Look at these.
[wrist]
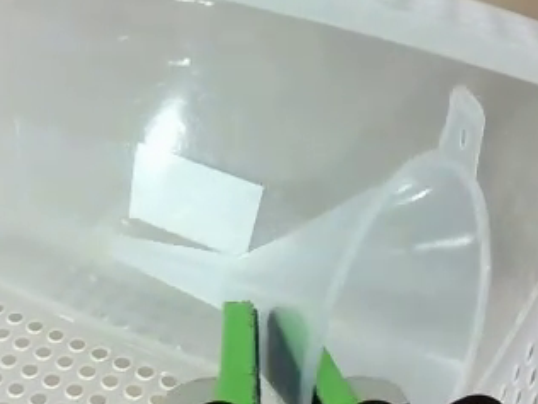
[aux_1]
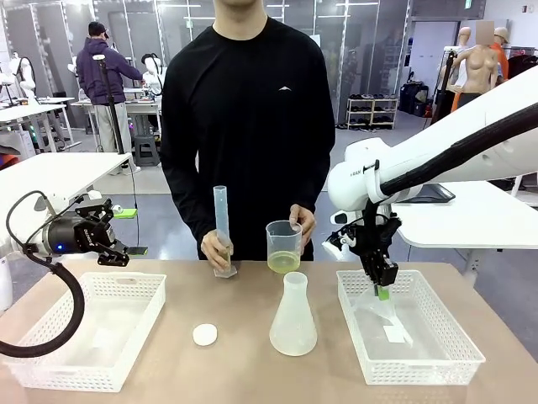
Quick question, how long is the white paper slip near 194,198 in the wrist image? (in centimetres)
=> Approximately 5.1 centimeters.
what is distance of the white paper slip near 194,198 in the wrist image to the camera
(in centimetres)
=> Approximately 23.2 centimeters.
